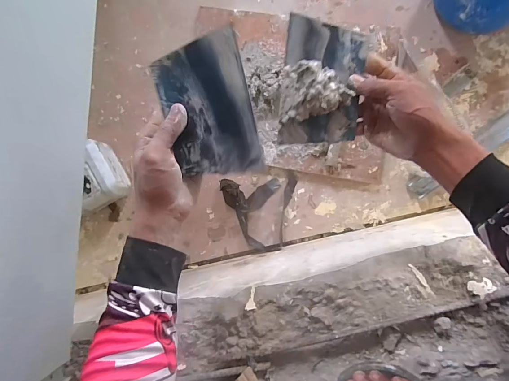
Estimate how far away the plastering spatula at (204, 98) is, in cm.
32.8
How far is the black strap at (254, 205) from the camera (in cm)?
73.6
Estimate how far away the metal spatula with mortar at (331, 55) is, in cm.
36.2
